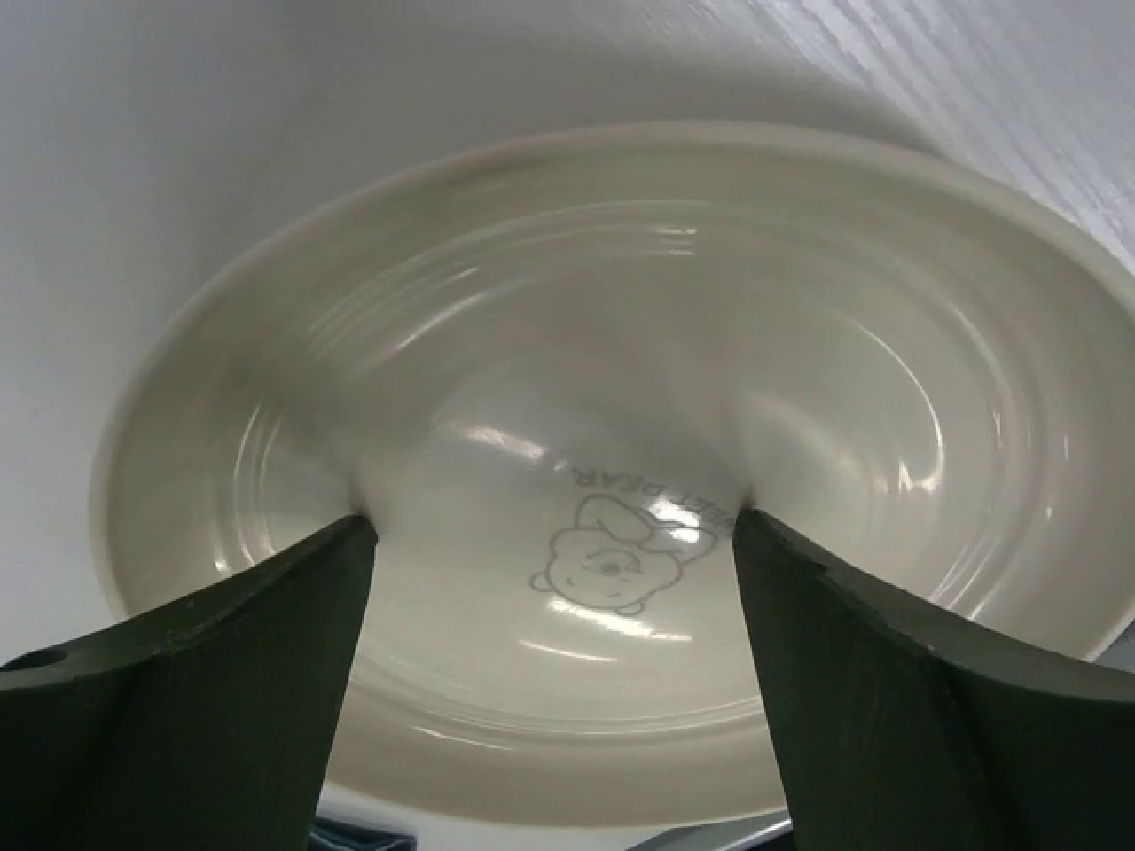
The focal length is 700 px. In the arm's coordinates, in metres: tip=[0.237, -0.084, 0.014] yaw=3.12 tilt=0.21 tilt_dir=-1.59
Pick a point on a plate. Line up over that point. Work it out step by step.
Plate: pixel (213, 373)
Where the gripper would land: (550, 525)
Offset right in the image ~ -0.059 m
Offset up in the image ~ 0.040 m
Image right, in the arm's axes = (cos(yaw), sin(yaw)) = (cos(3.12), sin(3.12)) = (-1.000, 0.022)
Image up, in the arm's axes = (-sin(yaw), cos(yaw)) = (-0.022, -1.000)
Move = offset right * image right + offset up * image up = -0.059 * (-1.000, 0.022) + 0.040 * (-0.022, -1.000) = (0.058, -0.041) m
Target = tip + move = (0.237, -0.084) + (0.058, -0.041) = (0.295, -0.125) m
Length of the move = sqrt(0.058**2 + (-0.041)**2) = 0.071 m
Lined up before the move (within 0.02 m)? 0.071 >= 0.02, so no
